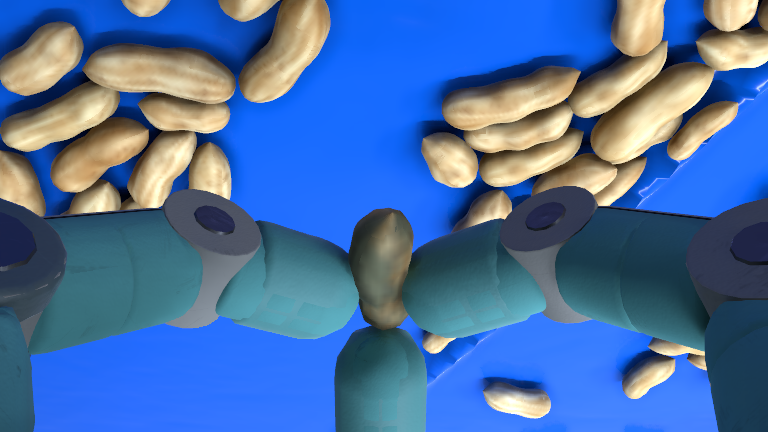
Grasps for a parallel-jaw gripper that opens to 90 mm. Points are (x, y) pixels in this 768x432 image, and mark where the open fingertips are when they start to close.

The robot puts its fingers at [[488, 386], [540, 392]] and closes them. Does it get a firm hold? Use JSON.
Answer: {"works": false, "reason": "too_narrow"}

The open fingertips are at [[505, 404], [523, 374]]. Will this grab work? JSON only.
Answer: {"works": true}

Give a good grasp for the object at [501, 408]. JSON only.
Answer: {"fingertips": [[467, 384], [559, 394]]}

